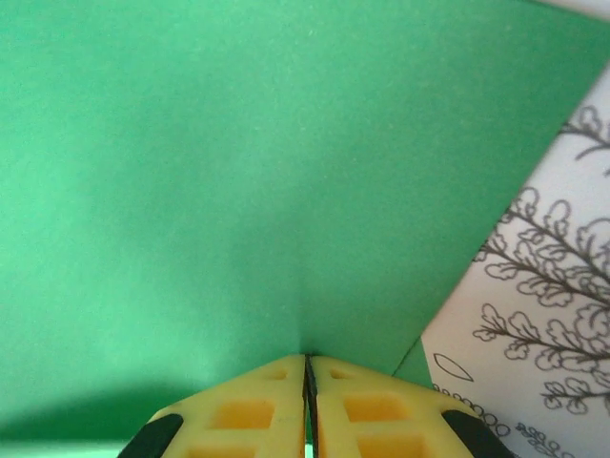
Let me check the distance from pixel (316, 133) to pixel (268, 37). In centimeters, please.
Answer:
Close to 1.5cm.
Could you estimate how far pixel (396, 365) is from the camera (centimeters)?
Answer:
Depth: 7.2cm.
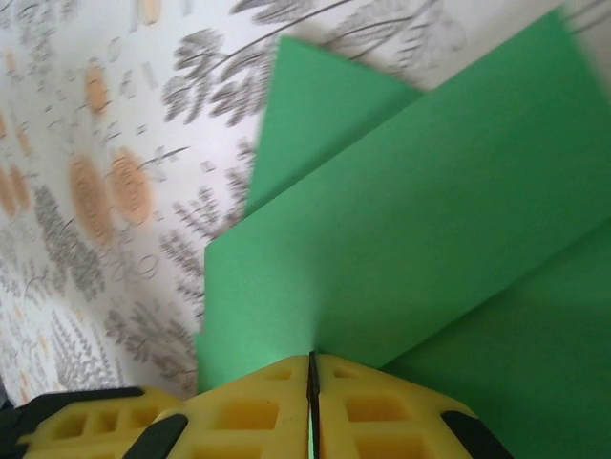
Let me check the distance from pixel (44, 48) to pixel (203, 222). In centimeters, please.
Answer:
Close to 11.6cm.
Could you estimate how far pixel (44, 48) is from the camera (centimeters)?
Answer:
Depth: 15.6cm.
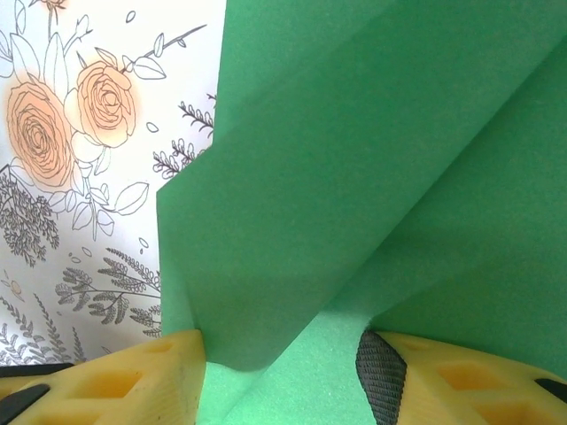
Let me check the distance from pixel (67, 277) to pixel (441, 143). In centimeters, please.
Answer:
Close to 15.5cm.
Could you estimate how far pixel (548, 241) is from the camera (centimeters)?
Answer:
Depth: 6.6cm.
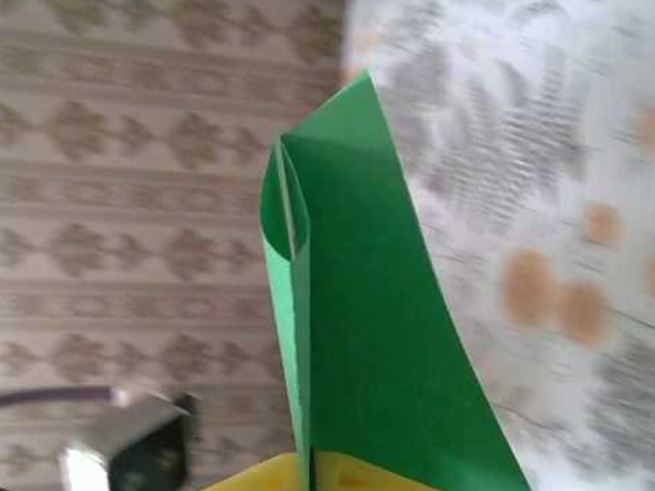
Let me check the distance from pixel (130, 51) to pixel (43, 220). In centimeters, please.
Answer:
Close to 22.2cm.
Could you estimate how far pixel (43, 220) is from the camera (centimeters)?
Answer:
Depth: 61.7cm.
